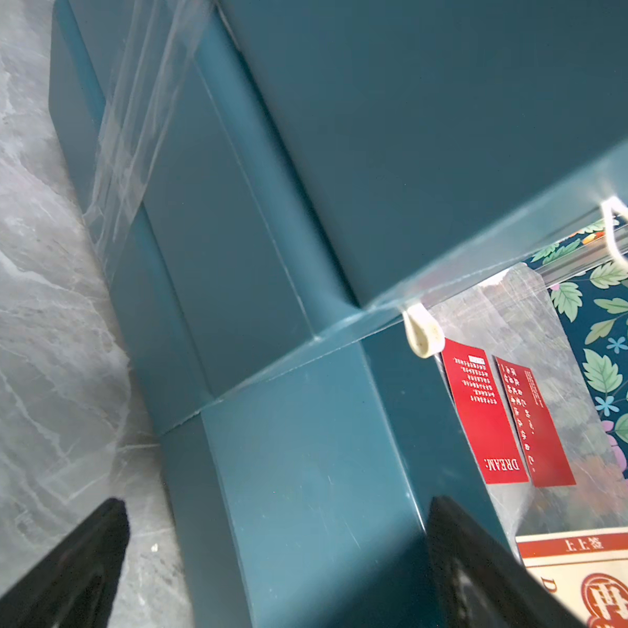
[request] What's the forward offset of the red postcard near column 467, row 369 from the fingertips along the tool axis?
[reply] About 10.5 inches
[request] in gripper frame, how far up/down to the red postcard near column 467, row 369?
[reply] 5.6 inches down
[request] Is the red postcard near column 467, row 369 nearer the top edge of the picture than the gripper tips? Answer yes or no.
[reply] Yes
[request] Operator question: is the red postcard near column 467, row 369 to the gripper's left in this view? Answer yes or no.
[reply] No
